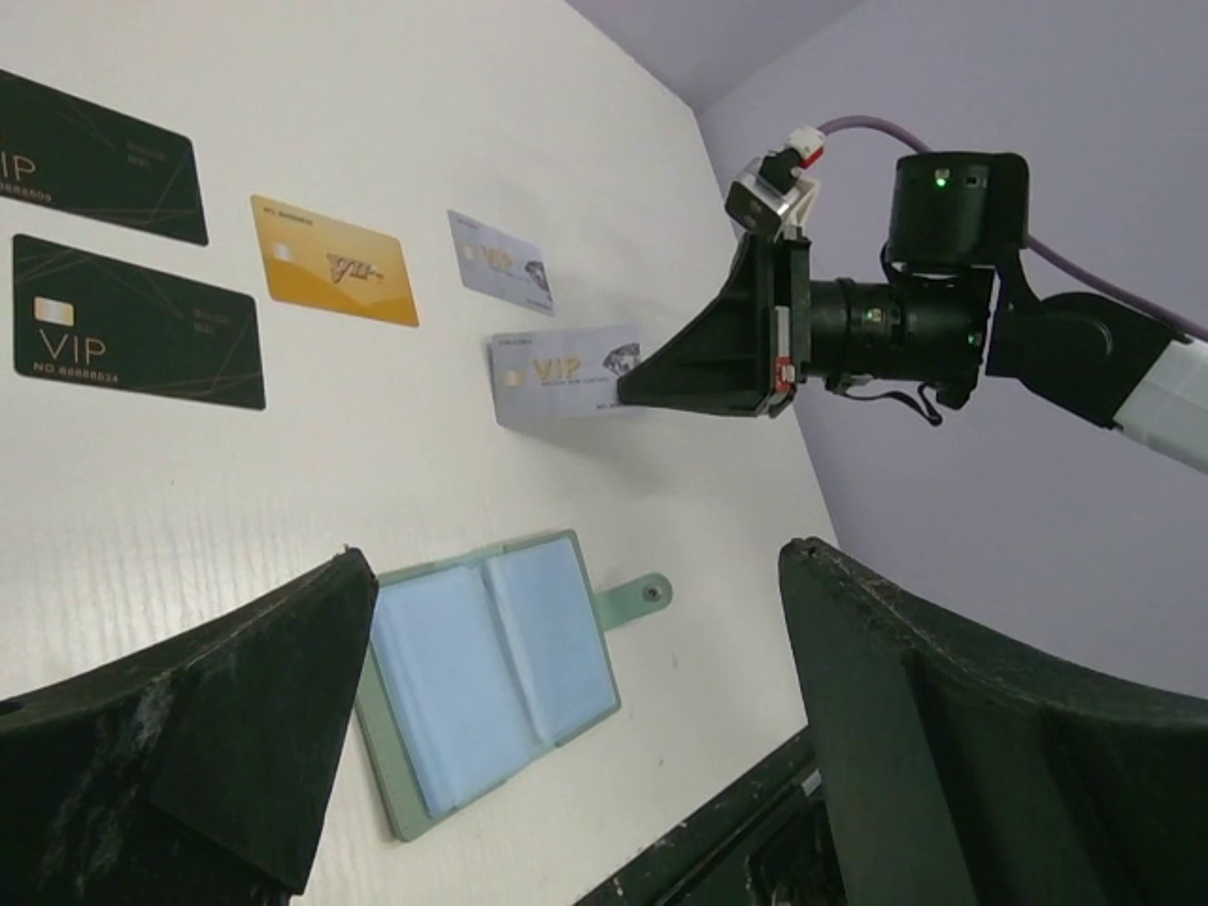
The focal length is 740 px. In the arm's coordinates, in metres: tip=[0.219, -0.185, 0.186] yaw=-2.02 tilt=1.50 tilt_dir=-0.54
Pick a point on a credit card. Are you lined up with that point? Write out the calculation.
Credit card: pixel (325, 263)
Where the gripper would land if lowered vertically: (178, 705)
Error right in the picture ≈ 0.002 m
Error up in the picture ≈ 0.211 m
Picture right, in the arm's axes = (cos(yaw), sin(yaw)) = (cos(-2.02), sin(-2.02)) = (-0.434, -0.901)
Picture up, in the arm's axes = (-sin(yaw), cos(yaw)) = (0.901, -0.434)
Move = error right × picture right + error up × picture up = 0.002 × (-0.434, -0.901) + 0.211 × (0.901, -0.434) = (0.189, -0.093) m
Goal = tip + move = (0.219, -0.185) + (0.189, -0.093) = (0.408, -0.278) m
Length of the move = √(0.189² + (-0.093)²) = 0.211 m
Lined up (within 0.02 m)? 0.211 ≥ 0.02, so no
